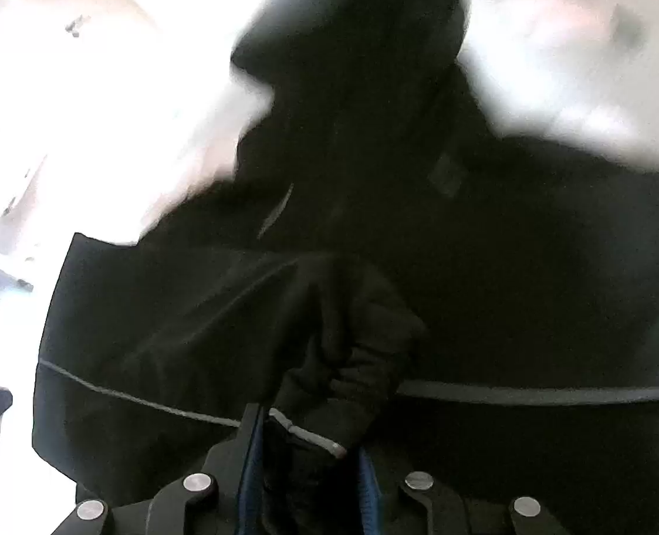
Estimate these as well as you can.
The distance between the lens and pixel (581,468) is 0.13 meters.
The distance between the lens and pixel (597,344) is 0.16 meters.
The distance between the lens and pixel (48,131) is 1.45 meters.
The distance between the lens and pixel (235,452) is 0.08 meters.
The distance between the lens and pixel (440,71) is 0.29 meters.
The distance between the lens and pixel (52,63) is 1.37 meters.
